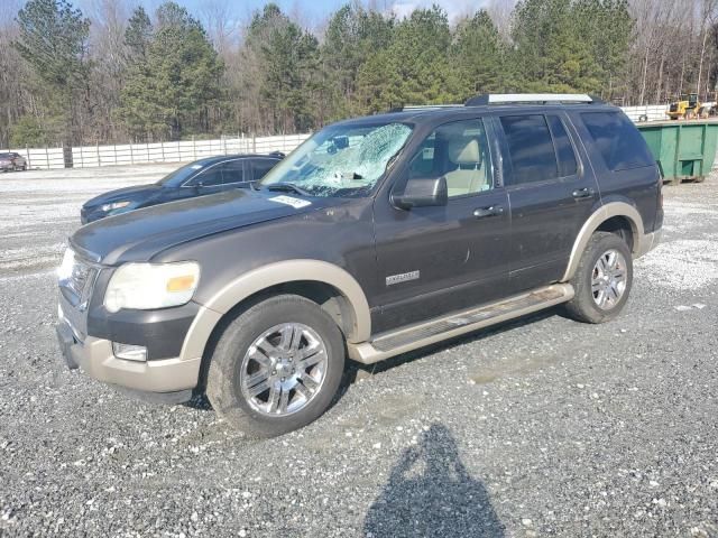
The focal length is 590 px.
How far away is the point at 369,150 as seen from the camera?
4211 millimetres

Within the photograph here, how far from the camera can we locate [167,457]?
338 centimetres

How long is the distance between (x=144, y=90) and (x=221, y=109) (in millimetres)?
8201

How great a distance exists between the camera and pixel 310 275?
3.49 metres

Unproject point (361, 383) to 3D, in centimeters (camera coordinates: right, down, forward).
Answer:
(2, 83, 427)

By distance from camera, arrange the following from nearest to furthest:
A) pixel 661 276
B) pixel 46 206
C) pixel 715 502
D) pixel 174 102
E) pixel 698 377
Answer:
pixel 715 502 < pixel 698 377 < pixel 661 276 < pixel 46 206 < pixel 174 102

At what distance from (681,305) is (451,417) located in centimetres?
336

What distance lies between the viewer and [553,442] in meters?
3.41

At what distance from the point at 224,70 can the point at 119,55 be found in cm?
1409

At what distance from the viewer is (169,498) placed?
299cm

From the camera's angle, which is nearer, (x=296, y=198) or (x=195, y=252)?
(x=195, y=252)

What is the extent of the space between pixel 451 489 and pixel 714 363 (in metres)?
2.63

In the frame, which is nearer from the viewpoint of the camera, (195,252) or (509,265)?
(195,252)

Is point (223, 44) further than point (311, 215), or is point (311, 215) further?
point (223, 44)

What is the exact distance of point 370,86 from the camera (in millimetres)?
57719

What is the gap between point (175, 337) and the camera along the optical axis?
124 inches

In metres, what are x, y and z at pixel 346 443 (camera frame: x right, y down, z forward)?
(-0.08, 1.03, 3.48)

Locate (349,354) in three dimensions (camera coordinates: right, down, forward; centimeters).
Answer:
(-6, 57, 390)

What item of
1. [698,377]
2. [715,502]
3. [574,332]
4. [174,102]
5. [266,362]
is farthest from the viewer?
[174,102]

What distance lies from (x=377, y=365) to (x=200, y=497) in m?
1.88

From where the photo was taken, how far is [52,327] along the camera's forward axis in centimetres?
561

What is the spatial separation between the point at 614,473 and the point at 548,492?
0.41 m

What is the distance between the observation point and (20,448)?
347cm
